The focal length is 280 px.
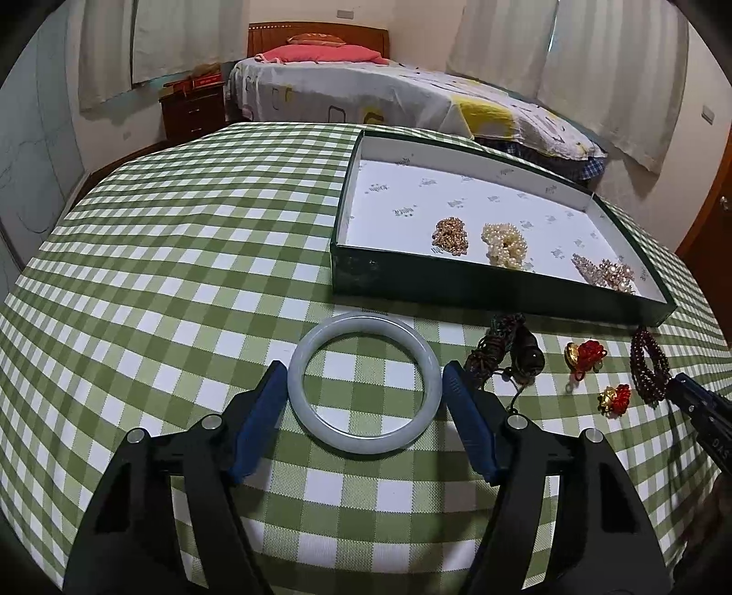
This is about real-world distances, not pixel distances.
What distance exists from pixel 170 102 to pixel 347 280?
2.023 meters

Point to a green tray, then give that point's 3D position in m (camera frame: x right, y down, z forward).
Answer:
[462,279], at (0.050, -0.008, 0.142)

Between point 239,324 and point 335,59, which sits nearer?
point 239,324

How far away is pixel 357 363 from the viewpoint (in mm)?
132

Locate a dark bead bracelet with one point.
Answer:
(648,366)

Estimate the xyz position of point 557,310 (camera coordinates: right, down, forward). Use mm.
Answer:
(128, 10, 157)

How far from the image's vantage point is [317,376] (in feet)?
0.410

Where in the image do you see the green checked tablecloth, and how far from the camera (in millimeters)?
(183, 256), 166 millimeters

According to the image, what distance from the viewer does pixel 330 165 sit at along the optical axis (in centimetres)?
27.2

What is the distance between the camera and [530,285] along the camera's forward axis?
0.140 meters

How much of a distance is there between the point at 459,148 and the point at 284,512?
342 millimetres

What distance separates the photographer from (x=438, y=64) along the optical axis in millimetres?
1684

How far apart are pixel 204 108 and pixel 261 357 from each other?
2.045 m

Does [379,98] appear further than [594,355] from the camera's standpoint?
Yes

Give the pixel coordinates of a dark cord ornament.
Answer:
(510, 353)

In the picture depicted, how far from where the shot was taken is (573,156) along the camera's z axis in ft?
2.746

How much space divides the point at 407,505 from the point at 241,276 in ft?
0.496

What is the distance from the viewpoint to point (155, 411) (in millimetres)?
98

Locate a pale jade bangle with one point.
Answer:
(365, 382)

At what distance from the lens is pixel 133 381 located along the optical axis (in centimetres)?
10.5

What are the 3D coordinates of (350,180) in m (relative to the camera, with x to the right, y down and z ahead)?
(-0.012, -0.084, 0.196)

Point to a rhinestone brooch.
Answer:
[611, 273]
